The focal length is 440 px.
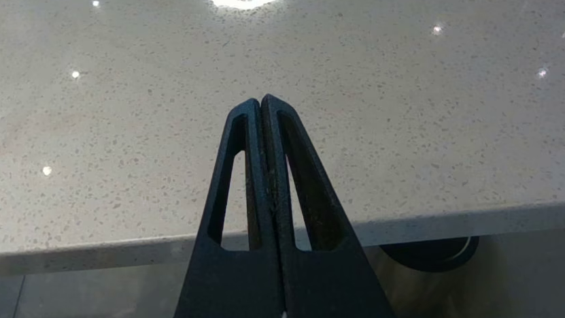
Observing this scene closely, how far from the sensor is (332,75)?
0.392 meters

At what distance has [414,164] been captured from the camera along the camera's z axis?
33.3 centimetres

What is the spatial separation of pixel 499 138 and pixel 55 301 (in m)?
1.131

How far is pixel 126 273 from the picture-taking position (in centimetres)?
114.3

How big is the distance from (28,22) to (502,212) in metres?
0.496

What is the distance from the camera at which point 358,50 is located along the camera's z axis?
41.3 centimetres

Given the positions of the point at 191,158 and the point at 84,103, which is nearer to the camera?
the point at 191,158

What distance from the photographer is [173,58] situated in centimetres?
41.4

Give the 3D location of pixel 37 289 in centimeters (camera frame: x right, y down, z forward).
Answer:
(-65.3, 35.1, 111.1)

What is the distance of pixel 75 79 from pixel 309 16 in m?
0.243

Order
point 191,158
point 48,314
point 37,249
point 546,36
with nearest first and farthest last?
point 37,249
point 191,158
point 546,36
point 48,314

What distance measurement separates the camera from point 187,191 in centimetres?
32.1

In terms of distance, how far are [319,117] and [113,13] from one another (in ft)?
0.892

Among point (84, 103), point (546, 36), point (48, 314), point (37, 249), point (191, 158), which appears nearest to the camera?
point (37, 249)

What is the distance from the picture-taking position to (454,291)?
110.2 centimetres

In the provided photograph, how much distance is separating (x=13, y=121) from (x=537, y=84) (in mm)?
451

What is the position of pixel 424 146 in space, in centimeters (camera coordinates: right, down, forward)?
(10.5, -1.0, 34.4)

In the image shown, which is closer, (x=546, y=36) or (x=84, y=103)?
(x=84, y=103)

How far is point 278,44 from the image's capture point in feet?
1.381

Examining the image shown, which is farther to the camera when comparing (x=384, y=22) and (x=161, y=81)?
(x=384, y=22)

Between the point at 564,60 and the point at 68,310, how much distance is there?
3.764 feet

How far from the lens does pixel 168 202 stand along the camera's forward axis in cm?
31.5

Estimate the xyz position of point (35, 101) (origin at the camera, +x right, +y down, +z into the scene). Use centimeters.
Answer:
(-23.3, -5.4, 38.2)
